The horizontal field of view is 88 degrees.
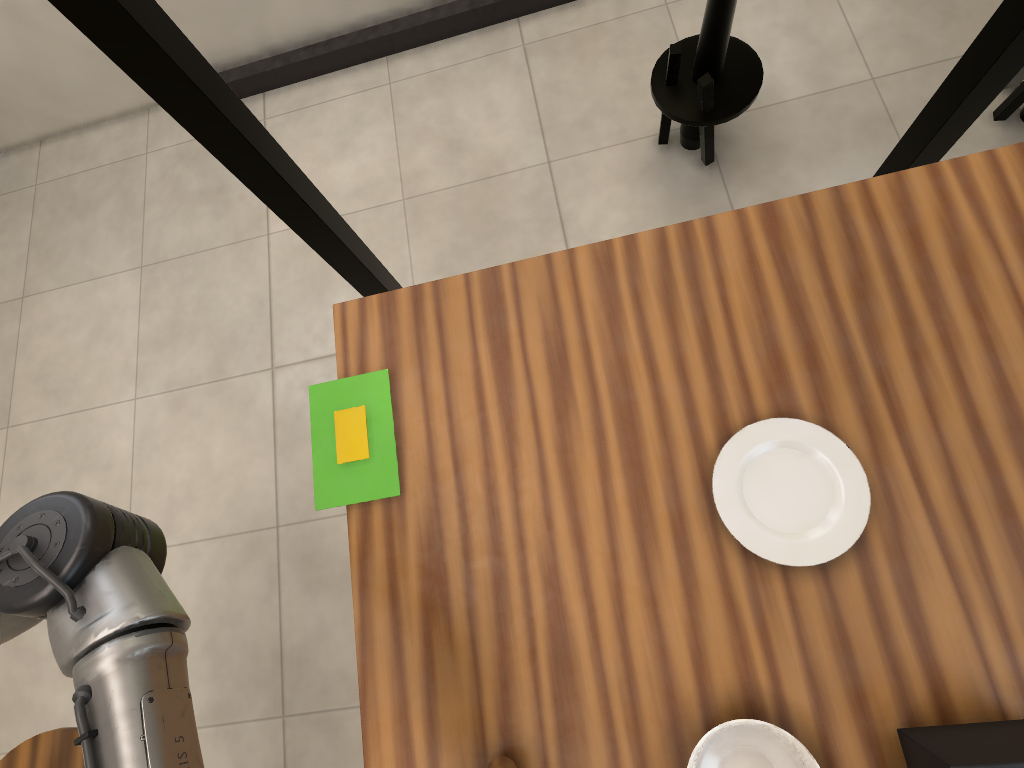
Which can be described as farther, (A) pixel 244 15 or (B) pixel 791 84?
(A) pixel 244 15

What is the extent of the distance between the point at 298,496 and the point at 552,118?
1.458 meters

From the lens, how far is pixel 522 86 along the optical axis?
184.1cm

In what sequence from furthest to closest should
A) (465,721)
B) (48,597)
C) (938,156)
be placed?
1. (938,156)
2. (465,721)
3. (48,597)

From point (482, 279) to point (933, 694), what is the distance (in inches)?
29.65

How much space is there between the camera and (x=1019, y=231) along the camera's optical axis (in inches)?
27.58

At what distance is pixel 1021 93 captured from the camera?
4.645ft

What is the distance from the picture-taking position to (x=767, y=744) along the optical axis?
595 millimetres

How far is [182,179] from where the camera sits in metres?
2.007

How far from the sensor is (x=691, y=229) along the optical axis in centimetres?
78.2

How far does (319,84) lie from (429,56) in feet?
1.418

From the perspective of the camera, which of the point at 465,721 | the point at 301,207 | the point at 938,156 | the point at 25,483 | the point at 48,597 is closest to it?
the point at 48,597

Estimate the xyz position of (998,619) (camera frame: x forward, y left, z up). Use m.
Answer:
(0.597, -0.543, -0.263)

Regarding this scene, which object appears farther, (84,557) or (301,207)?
(301,207)

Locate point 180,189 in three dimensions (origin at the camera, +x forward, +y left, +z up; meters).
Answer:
(1.996, 1.237, 0.726)

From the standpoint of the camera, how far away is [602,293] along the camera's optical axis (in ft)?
2.562

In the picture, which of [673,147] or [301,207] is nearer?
[301,207]

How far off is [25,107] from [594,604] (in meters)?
2.749

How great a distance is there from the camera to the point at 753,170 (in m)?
1.609

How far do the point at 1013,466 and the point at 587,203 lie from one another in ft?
4.232

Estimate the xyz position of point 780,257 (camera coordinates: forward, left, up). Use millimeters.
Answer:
(748, -375, 177)

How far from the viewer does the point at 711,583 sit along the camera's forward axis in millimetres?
657

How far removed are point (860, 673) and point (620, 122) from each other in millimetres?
1631
